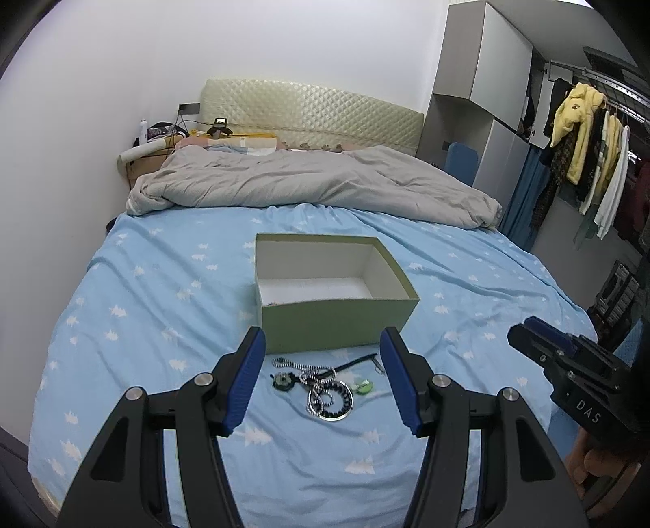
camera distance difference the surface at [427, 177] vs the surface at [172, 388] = 88 centimetres
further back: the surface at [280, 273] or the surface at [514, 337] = The surface at [280, 273]
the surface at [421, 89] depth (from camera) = 161 centimetres
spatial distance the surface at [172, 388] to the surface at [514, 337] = 39 centimetres
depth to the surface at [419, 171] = 120 centimetres
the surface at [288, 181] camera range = 78 centimetres
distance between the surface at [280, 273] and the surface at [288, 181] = 41 centimetres
